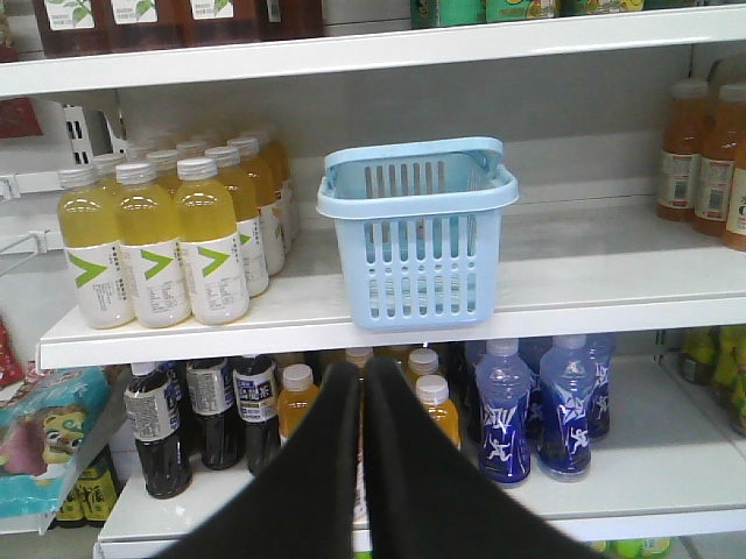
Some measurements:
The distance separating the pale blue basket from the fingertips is forty-three centimetres.
